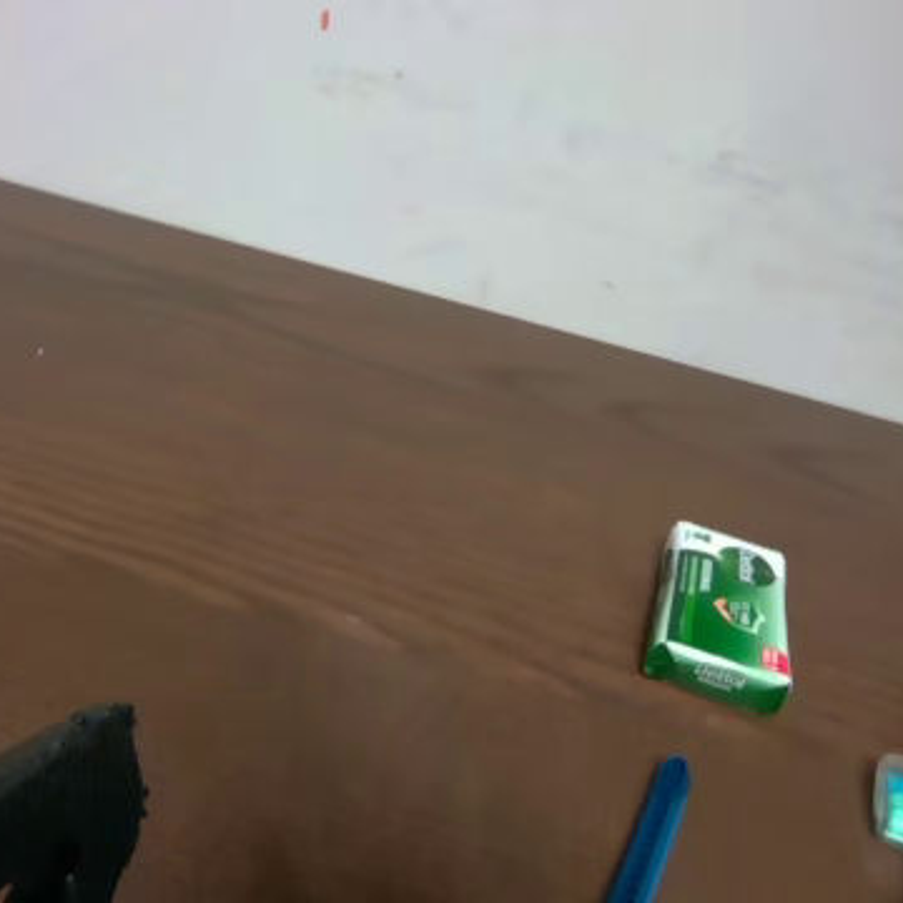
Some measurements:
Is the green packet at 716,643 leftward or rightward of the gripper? right
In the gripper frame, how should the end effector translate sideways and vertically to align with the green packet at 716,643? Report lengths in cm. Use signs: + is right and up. 8.3, -14.3
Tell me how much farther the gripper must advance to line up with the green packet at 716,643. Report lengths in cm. 19.3
